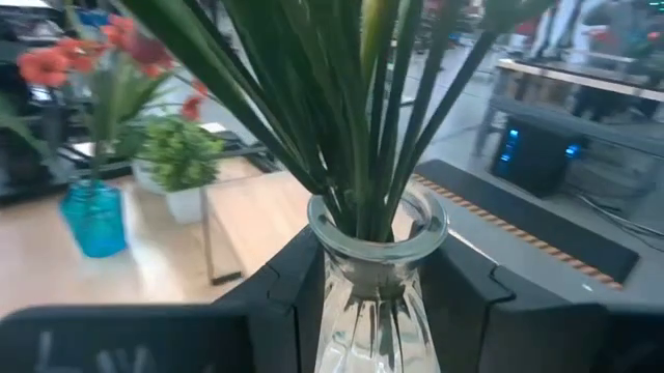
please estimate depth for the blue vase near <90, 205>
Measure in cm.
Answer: about 42.2 centimeters
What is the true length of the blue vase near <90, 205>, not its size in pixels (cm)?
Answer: about 10.3 centimeters
